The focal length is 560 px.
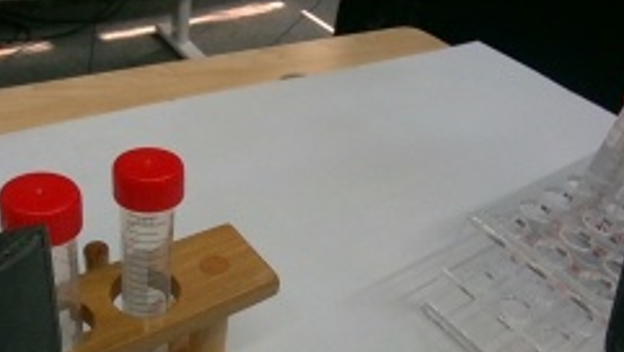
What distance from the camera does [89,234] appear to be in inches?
12.41

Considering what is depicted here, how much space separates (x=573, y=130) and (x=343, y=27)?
1.237 meters

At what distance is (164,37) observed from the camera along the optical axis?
193.8 centimetres

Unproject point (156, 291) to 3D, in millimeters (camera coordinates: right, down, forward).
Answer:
(-51, 38, 179)

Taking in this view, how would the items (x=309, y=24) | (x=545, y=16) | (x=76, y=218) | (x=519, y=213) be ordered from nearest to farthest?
(x=76, y=218)
(x=519, y=213)
(x=545, y=16)
(x=309, y=24)

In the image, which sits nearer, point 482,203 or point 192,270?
point 192,270

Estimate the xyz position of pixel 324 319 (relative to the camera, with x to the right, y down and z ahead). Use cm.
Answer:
(0.7, 7.8, 29.9)

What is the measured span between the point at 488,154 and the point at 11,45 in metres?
1.705

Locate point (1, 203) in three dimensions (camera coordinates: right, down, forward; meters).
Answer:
(-0.080, 0.007, 0.140)

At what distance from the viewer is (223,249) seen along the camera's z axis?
0.207 metres

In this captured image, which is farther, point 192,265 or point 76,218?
point 192,265

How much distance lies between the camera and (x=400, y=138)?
472 mm

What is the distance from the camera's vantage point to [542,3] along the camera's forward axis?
1.224 meters

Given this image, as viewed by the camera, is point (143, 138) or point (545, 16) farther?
point (545, 16)

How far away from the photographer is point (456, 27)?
1.480 meters

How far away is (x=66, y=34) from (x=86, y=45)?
0.094 meters

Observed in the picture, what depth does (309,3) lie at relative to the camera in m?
2.507

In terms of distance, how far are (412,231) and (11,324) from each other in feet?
1.061

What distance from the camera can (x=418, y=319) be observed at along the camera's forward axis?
313 mm

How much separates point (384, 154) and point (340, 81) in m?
0.116

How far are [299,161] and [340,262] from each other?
10.4 cm

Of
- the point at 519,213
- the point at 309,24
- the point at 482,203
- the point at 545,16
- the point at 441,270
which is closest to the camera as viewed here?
the point at 519,213

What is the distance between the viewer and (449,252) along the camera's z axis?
366mm
